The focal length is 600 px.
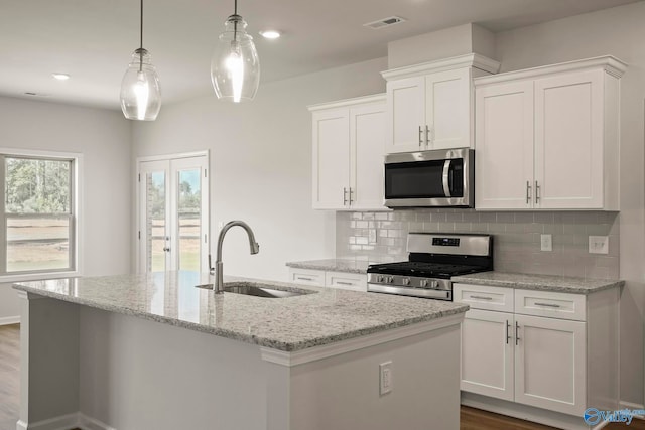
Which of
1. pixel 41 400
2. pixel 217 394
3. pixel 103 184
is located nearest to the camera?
pixel 217 394

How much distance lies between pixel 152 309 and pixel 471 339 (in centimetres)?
226

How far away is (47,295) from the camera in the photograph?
3.17 m

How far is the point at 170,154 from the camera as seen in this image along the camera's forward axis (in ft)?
24.2

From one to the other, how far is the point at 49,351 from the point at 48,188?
448cm

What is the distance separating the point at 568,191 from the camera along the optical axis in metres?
3.75

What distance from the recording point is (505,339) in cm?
379

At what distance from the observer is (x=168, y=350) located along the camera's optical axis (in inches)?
115

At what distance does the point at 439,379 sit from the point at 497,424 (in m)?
1.45

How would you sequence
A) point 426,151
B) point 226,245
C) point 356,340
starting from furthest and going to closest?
point 226,245
point 426,151
point 356,340

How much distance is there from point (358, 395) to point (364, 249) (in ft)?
10.4

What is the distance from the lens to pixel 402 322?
7.53 feet

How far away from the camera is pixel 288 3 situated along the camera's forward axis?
3.84 m

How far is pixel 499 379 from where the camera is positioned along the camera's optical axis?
3838 millimetres

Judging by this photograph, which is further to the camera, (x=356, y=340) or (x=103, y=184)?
(x=103, y=184)

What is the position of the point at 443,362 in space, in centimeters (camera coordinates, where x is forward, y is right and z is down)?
(260, 53, 64)

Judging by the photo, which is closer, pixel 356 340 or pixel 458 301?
pixel 356 340

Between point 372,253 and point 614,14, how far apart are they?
258cm

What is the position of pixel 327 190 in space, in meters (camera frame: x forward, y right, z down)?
(5.18, 0.04, -0.21)

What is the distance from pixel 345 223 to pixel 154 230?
327 cm

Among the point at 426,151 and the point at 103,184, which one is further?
the point at 103,184

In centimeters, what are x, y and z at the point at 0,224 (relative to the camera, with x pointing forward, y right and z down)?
(699, -376, 11)

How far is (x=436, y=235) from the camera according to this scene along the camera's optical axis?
15.5 ft
